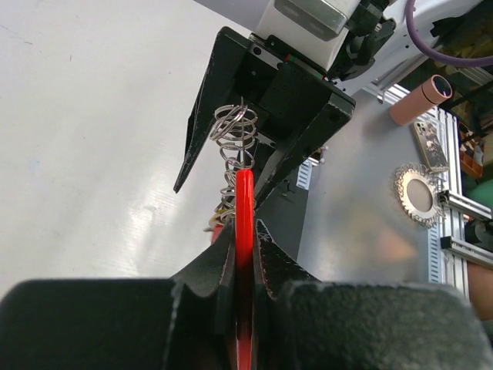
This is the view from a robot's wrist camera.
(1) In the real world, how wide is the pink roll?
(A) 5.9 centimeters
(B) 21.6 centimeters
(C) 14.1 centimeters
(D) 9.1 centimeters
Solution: A
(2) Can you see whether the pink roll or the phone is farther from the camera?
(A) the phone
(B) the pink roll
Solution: A
